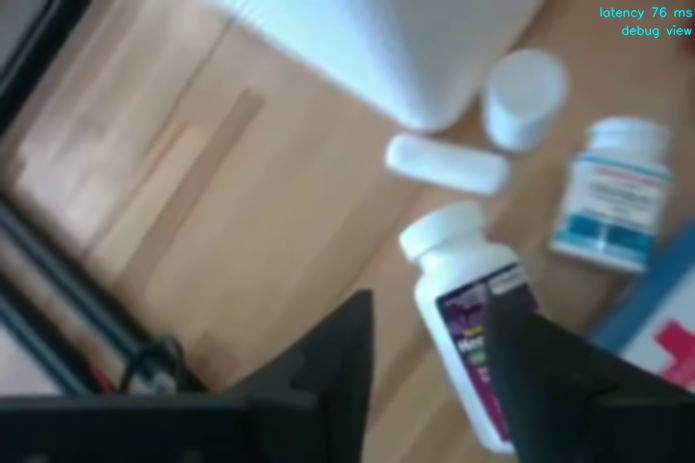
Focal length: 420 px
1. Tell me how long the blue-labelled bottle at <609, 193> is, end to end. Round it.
8 cm
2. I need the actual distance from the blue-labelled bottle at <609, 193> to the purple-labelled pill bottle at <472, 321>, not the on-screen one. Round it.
10 cm
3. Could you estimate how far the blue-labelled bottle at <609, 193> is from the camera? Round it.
23 cm
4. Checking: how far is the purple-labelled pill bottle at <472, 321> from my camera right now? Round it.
21 cm
